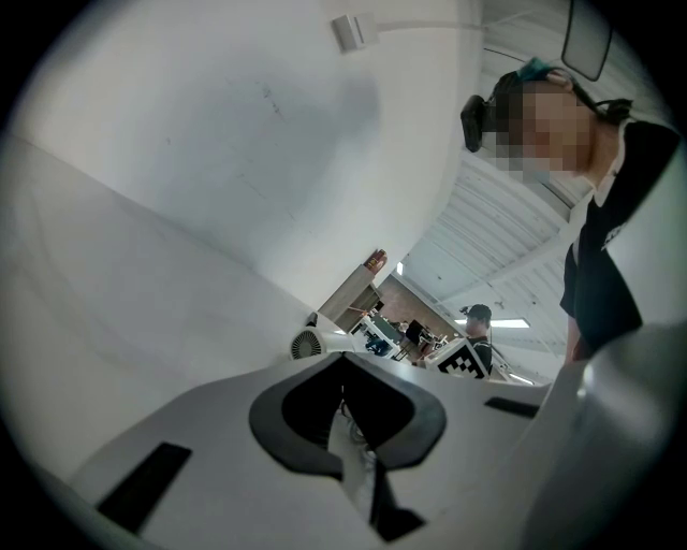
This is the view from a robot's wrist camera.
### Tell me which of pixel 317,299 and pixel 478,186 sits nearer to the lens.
pixel 317,299

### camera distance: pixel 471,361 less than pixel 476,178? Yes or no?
yes

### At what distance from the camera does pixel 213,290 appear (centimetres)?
about 22.7 cm

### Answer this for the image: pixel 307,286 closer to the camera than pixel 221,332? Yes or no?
no

